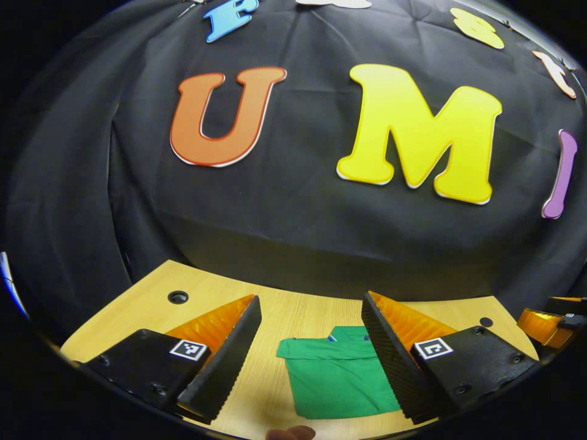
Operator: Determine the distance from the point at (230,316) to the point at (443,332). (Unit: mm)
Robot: 143
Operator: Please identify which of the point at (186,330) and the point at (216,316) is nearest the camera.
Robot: point at (186,330)
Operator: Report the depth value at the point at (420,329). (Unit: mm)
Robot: 84
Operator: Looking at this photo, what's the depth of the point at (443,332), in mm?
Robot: 73
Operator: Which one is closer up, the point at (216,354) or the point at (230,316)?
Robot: point at (216,354)
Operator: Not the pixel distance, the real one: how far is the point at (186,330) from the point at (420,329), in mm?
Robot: 146
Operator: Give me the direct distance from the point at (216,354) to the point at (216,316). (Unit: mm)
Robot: 44
